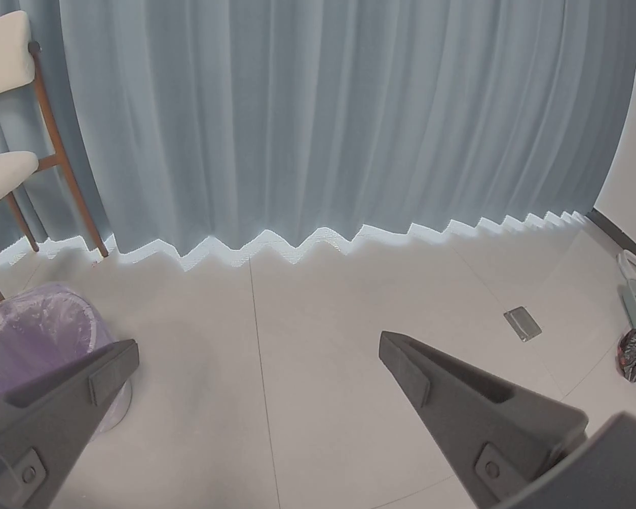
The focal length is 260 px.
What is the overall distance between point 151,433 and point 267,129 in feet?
2.597

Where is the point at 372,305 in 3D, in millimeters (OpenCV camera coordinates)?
(156, 144, 755)

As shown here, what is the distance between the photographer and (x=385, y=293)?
791 millimetres

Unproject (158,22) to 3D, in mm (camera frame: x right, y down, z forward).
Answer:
(-326, -501, 364)

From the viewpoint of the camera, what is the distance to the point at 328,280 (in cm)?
80.7

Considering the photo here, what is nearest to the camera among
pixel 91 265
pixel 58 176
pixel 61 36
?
pixel 61 36

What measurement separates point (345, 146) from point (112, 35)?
713 millimetres

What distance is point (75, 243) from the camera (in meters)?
0.732

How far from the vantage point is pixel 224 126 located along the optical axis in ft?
1.813

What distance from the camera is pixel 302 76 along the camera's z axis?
53.3cm

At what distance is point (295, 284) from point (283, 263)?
0.300 feet

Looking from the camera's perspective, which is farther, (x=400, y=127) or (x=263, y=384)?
(x=400, y=127)

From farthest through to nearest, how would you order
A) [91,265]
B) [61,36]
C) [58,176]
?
[91,265] → [58,176] → [61,36]

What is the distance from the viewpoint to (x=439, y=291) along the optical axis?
0.817 m

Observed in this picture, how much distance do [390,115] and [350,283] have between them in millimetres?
494

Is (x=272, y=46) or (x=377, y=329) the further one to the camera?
(x=377, y=329)

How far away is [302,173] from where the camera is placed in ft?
2.272

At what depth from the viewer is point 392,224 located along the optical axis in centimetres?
95.9

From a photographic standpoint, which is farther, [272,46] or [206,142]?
[206,142]

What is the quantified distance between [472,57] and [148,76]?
0.879 m

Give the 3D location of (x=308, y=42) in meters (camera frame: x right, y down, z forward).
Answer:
(-0.001, -0.469, 0.479)

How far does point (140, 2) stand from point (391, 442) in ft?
3.438

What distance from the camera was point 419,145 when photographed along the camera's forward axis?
0.760 metres
